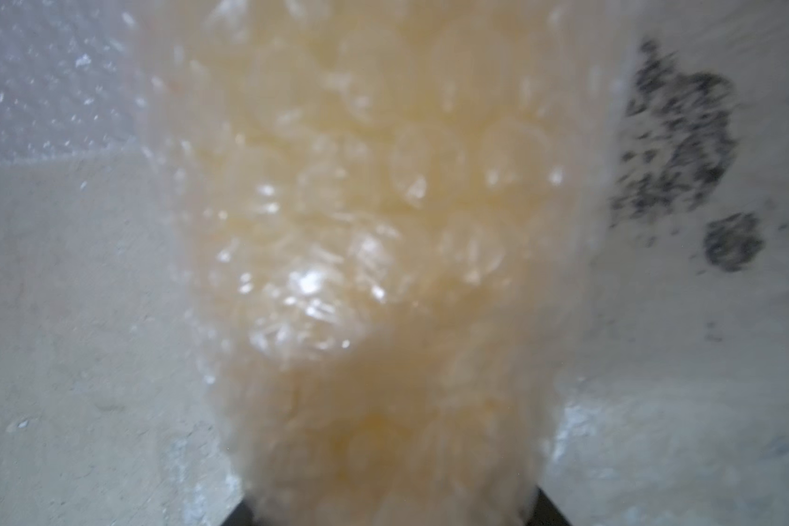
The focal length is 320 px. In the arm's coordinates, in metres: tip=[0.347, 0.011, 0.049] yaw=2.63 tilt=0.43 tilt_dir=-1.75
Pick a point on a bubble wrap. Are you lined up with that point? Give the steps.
Bubble wrap: pixel (34, 100)
Going straight down, the gripper lands at: (408, 404)
Gap right in the picture: about -0.175 m
Gap up in the picture: about 0.124 m
Picture right, in the arm's axes = (cos(yaw), sin(yaw)) = (cos(2.63), sin(2.63)) = (-0.872, 0.490)
Picture up, in the arm's axes = (-sin(yaw), cos(yaw)) = (-0.490, -0.872)
Move = gap right * picture right + gap up * picture up = -0.175 * (-0.872, 0.490) + 0.124 * (-0.490, -0.872) = (0.092, -0.194) m
Target = tip + move = (0.347, 0.011) + (0.092, -0.194) = (0.439, -0.183) m
Distance to move = sqrt(0.092^2 + (-0.194)^2) = 0.215 m
Lined up (within 0.02 m)? 0.215 >= 0.02, so no
